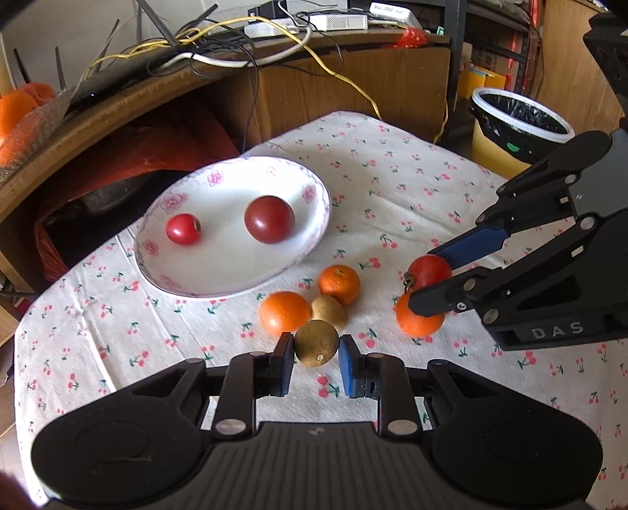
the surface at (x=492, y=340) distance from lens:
0.185 metres
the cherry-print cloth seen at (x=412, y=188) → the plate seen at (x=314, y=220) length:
0.124 metres
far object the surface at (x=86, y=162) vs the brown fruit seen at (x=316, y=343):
the surface at (x=86, y=162)
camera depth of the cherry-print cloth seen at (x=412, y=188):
0.294 metres
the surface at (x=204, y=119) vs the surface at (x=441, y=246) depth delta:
0.278 metres
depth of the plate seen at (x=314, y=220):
0.247 metres
